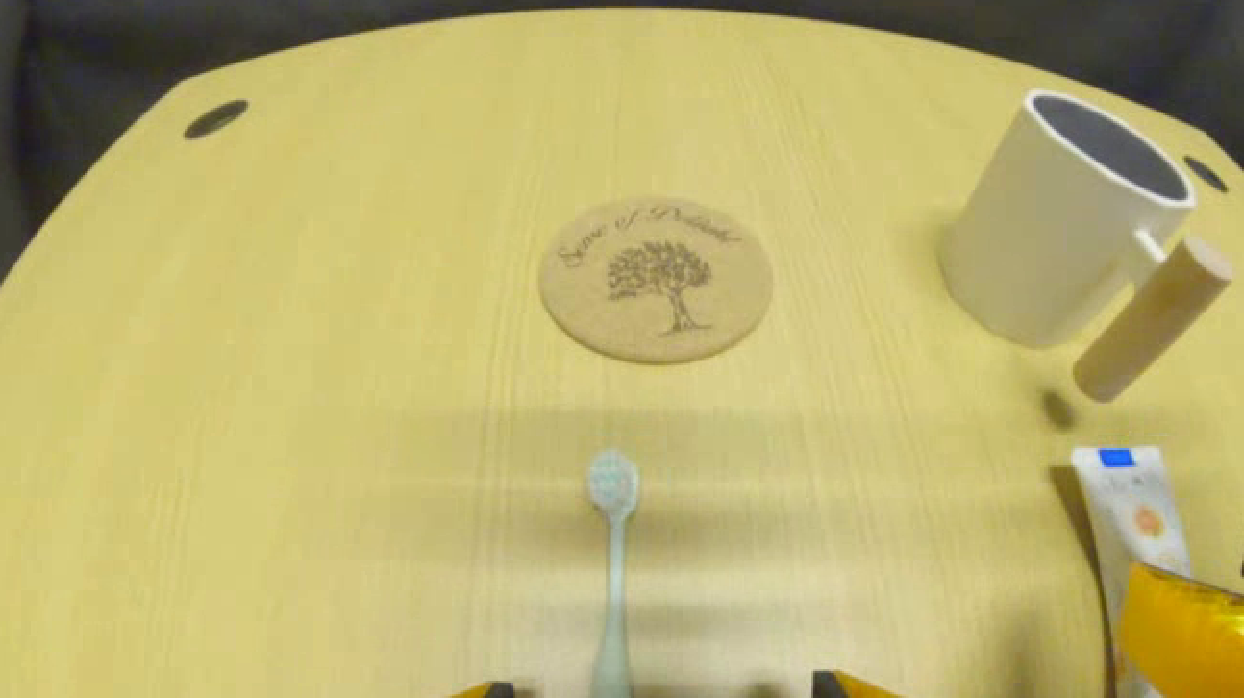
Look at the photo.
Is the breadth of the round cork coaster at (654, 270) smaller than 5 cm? no
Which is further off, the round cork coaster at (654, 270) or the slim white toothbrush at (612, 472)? I'd go with the round cork coaster.
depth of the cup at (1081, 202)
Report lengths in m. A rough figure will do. Looks like 0.16 m.
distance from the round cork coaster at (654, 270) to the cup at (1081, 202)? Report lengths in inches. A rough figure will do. Straight line: 6 in.
